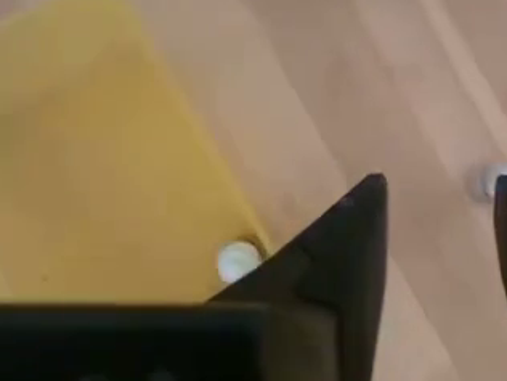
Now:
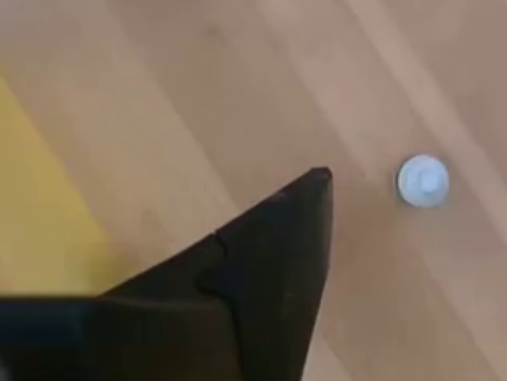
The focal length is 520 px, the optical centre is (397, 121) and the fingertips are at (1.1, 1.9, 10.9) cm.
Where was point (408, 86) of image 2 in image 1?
[482, 109]
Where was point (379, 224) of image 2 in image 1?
[457, 212]
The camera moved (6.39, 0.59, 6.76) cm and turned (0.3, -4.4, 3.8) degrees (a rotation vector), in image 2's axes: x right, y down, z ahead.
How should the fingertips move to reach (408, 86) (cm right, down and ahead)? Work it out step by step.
Match in image 1: (482, 109)
Lens distortion: small
Without the rotation = (482, 109) rotated by (-0.3, 4.4, -3.8) degrees = (523, 105)
Shift in x = 523 - 408 = 115 px
Pixels from centre = 523 - 397 = 126 px
Depth = (focal length × move right - pixels from centre × move ahead) / shift = (520 × 6.39 - 126 × 6.76) / 115 = (3322.8 - 851.76) / 115 = 2471.04 / 115 = 21.5 cm
Right of the camera = (x - centre x) × depth / focal length = (408 - 397) × 21.5 / 520 = 0.5 cm
Down from the camera = (y - centre y) × depth / focal length = (86 - 121) × 21.5 / 520 = -1.4 cm
From the fingertips = (right, down, depth) - fingertips = (0.5, -1.4, 21.5) - (1.1, 1.9, 10.9) = (-0.6, -3.3, 10.6) cm
Between the fingers? no
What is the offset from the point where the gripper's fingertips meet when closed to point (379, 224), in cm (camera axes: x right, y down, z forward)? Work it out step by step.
Match in image 1: (457, 212)
Lens distortion: small
Without the rotation = (457, 212) rotated by (-0.3, 4.4, -3.8) degrees = (504, 210)
Shift in x = 504 - 379 = 125 px
Pixels from centre = 504 - 397 = 107 px
Depth = (focal length × move right - pixels from centre × move ahead) / shift = (520 × 6.39 - 107 × 6.76) / 125 = (3322.8 - 723.32) / 125 = 2599.48 / 125 = 20.8 cm
Right of the camera = (x - centre x) × depth / focal length = (379 - 397) × 20.8 / 520 = -0.7 cm
Down from the camera = (y - centre y) × depth / focal length = (224 - 121) × 20.8 / 520 = 4.1 cm
From the fingertips = (right, down, depth) - fingertips = (-0.7, 4.1, 20.8) - (1.1, 1.9, 10.9) = (-1.8, 2.2, 9.9) cm
Between the fingers? no
